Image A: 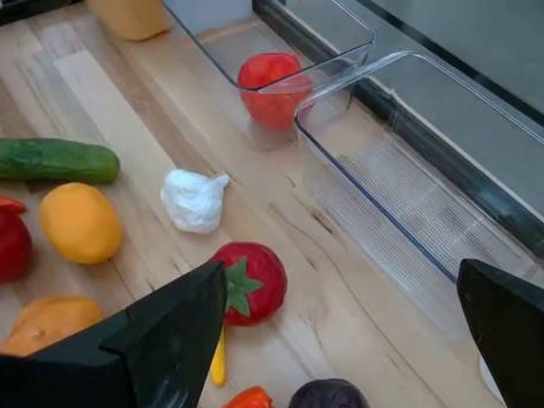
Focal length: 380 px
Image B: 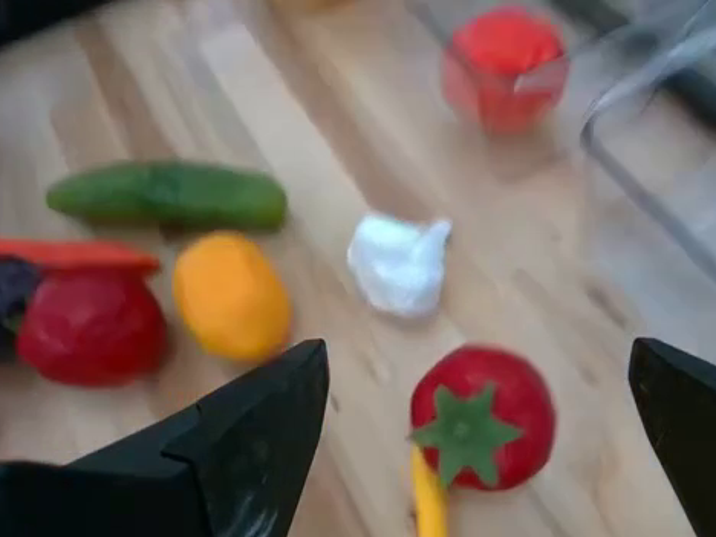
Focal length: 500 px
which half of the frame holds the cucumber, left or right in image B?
left
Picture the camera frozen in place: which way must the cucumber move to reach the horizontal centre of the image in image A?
right
